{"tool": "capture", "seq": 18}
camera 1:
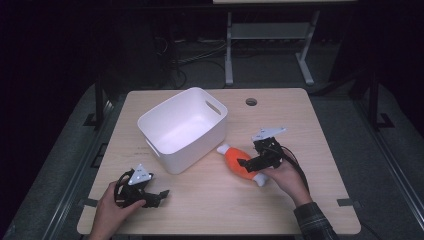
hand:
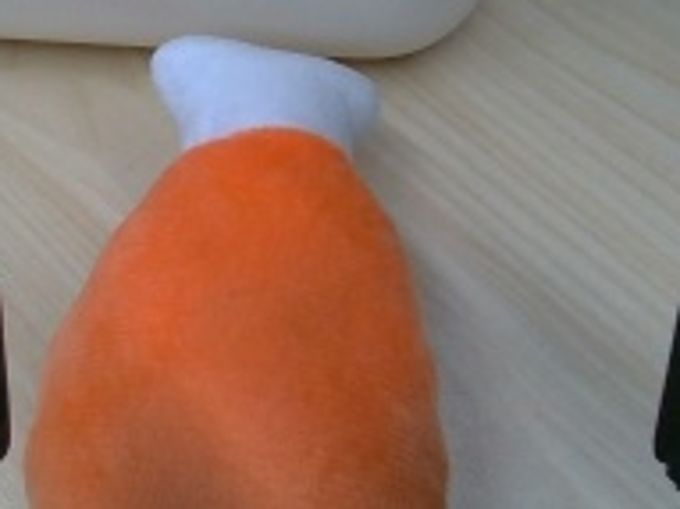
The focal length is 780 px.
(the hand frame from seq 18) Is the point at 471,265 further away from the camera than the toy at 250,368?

yes

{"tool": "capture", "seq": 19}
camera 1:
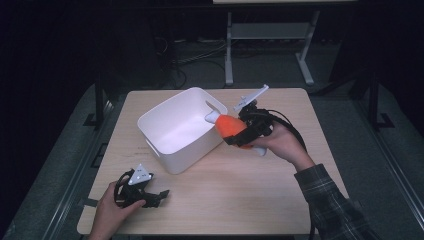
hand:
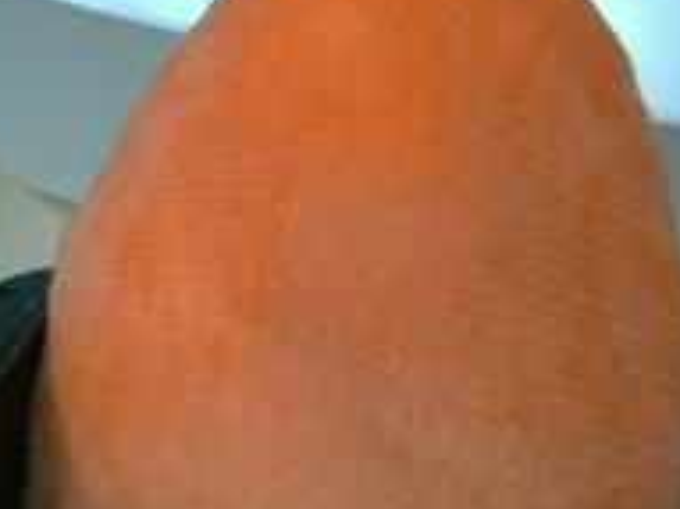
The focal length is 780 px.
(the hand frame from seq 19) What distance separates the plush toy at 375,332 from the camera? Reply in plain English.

I'd say 2.3 inches.

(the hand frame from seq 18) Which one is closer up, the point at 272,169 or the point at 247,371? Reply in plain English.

the point at 247,371

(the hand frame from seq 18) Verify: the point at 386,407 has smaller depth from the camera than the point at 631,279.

yes

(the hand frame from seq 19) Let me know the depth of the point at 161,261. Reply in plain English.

Estimated at 2.4 inches.

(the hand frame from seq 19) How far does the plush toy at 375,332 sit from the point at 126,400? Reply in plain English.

Around 0.8 inches.

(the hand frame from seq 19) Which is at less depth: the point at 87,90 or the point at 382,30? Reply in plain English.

The point at 382,30 is closer.

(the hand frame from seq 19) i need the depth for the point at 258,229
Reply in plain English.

Around 2.4 inches.

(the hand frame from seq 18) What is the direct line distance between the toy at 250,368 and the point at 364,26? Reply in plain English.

Close to 4.4 inches.

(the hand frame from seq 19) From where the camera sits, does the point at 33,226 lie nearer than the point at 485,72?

no

